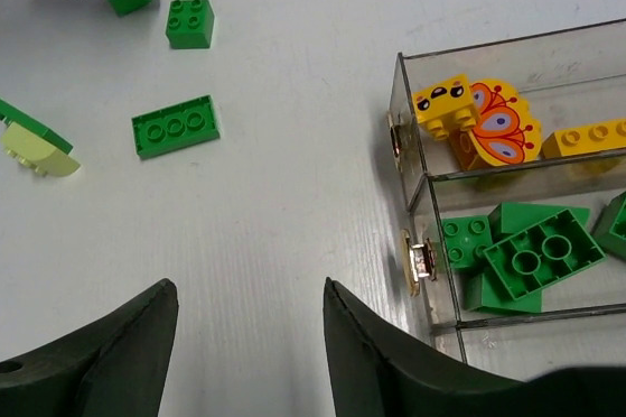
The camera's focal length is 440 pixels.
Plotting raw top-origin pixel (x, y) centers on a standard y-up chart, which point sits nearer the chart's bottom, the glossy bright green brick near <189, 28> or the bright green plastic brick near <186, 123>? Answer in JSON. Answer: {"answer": "the glossy bright green brick"}
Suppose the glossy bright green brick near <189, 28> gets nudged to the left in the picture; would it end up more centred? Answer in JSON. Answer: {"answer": "no"}
